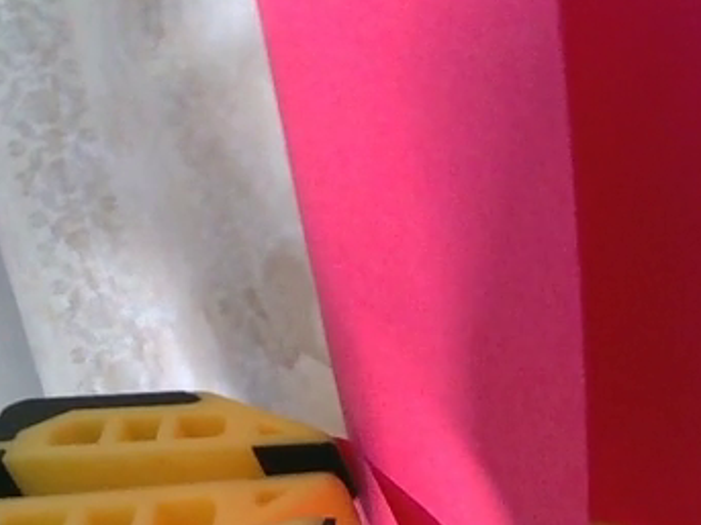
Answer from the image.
**how far between the spot at (1, 444) and the spot at (305, 15)
(Unit: inches)**
3.9

**From where the camera is, is the spot at (295, 11) the more distant one compared to the spot at (111, 327)? True or false?**
False.

**From where the camera stands, is the spot at (626, 45) or the sheet at pixel (415, 162) closer?**
spot at (626, 45)

